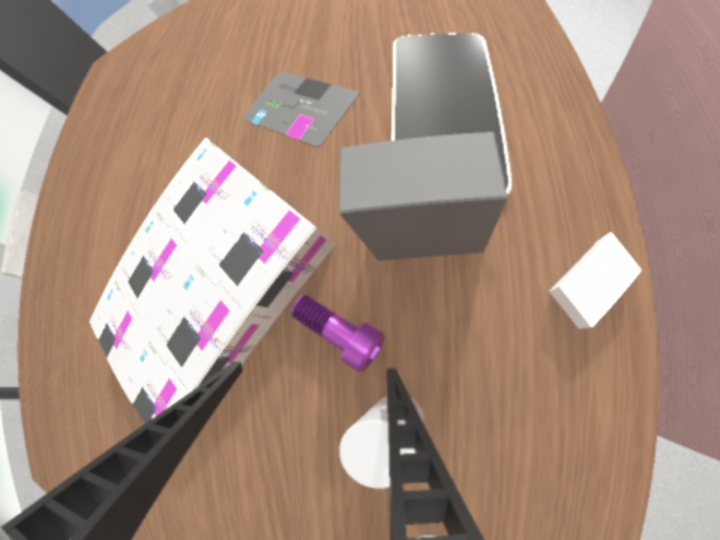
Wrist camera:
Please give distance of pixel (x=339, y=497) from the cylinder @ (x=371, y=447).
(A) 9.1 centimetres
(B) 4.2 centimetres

(A)

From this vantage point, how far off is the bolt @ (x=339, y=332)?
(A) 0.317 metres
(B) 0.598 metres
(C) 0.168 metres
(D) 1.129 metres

(C)

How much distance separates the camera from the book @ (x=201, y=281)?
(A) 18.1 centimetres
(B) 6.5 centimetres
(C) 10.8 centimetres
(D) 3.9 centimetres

(A)

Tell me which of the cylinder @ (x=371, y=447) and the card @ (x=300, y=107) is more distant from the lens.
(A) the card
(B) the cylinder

(A)

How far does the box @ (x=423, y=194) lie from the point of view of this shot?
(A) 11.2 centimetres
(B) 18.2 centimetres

(A)

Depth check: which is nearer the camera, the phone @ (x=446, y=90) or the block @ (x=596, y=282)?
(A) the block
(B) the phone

(A)

